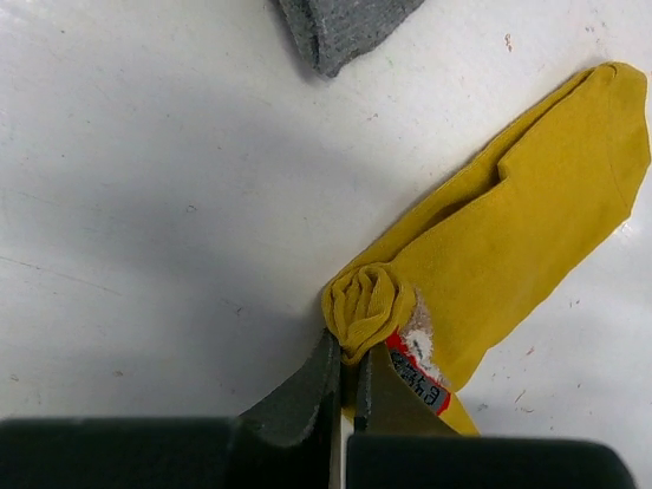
**Question:** How far forward of the tool tip is the partly mustard sock @ <468, 262>, along the tool axis?
A. 0.08 metres
B. 0.04 metres
C. 0.31 metres
D. 0.16 metres
**Answer:** B. 0.04 metres

**Question:** Exercise: find the lateral displacement from the fingertips to the partly mustard sock @ <468, 262>.
A. right by 0.04 metres
B. left by 0.04 metres
**Answer:** A. right by 0.04 metres

**Question:** What is the current distance between the fingertips and the grey sock @ <334, 30>?
A. 0.09 metres
B. 0.17 metres
C. 0.33 metres
D. 0.65 metres
**Answer:** A. 0.09 metres

